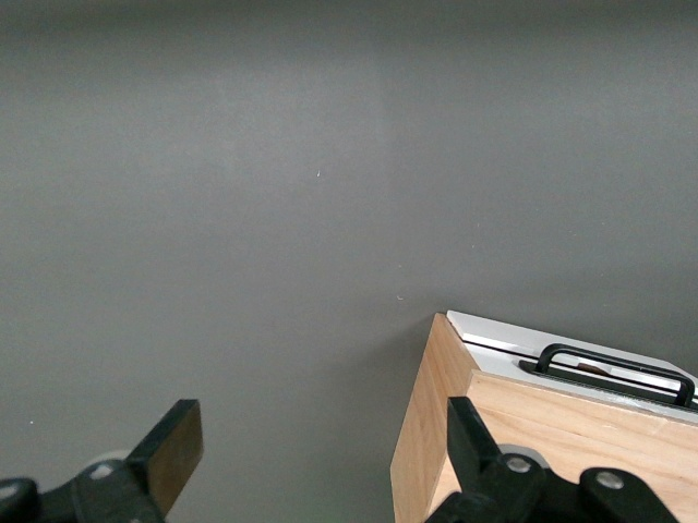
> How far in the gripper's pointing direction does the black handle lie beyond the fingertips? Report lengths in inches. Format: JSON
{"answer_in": 11.0}
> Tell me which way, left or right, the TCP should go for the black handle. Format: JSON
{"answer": "right"}
